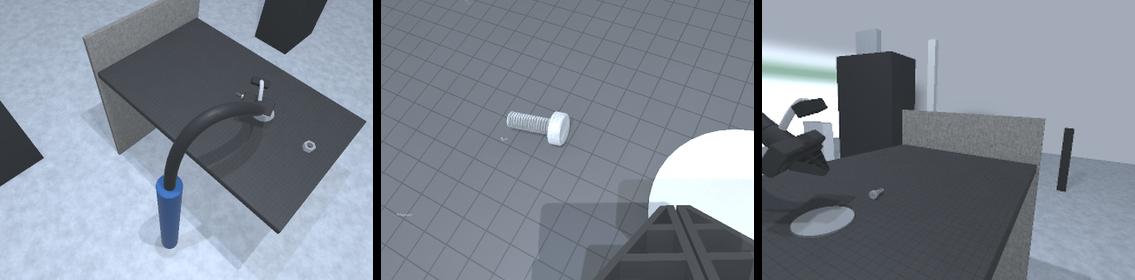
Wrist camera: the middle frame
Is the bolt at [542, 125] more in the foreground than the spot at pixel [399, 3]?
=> Yes
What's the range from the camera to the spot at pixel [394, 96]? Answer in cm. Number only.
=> 24.4
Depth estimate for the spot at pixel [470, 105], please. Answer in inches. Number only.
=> 9.0
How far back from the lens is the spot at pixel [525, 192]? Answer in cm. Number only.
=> 19.6
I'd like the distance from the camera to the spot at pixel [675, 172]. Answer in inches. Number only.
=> 7.1
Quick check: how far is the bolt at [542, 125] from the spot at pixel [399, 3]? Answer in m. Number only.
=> 0.186
